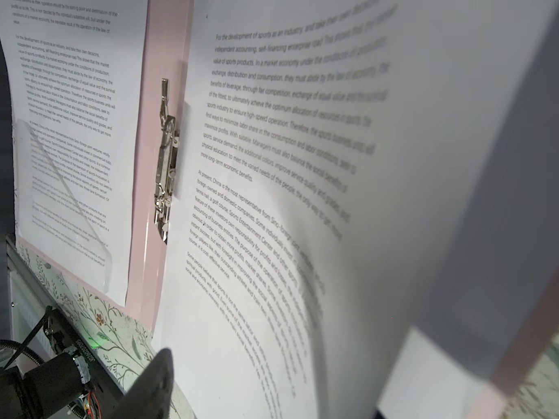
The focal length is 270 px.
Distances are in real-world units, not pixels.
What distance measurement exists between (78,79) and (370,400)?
0.353m

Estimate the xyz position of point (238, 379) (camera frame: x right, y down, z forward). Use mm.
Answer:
(-33, 122, 208)

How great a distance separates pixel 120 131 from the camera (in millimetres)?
245

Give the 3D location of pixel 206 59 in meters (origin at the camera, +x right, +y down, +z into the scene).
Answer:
(-0.052, -0.098, 0.186)

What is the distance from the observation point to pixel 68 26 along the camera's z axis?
0.240 m

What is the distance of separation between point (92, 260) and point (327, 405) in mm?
290

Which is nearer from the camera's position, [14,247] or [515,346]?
[515,346]

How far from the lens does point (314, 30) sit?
142 mm

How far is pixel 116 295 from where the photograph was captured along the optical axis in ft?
0.978

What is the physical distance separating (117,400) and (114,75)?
36.3 cm

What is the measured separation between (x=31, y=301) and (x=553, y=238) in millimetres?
666

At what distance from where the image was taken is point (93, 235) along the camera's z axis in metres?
0.295

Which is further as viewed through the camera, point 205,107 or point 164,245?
point 164,245

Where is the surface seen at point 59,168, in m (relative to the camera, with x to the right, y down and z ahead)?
(-0.262, -0.046, 0.297)

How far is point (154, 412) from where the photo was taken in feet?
0.224

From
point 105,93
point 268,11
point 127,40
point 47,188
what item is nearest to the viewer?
point 268,11

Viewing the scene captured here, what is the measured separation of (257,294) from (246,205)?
5.7cm

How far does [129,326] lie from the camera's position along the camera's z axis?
0.992 feet

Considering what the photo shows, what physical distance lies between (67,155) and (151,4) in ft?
0.615

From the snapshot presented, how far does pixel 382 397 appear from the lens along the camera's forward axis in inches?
6.83

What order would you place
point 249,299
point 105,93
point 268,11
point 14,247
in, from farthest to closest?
point 14,247
point 105,93
point 249,299
point 268,11

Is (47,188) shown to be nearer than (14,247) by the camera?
Yes

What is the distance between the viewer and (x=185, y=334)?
0.243 meters
